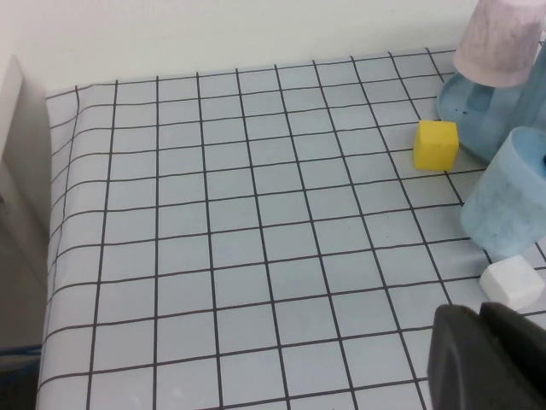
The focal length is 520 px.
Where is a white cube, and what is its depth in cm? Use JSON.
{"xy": [512, 283], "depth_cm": 44.2}
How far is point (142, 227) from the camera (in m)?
0.518
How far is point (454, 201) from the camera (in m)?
0.538
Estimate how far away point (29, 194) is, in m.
0.801
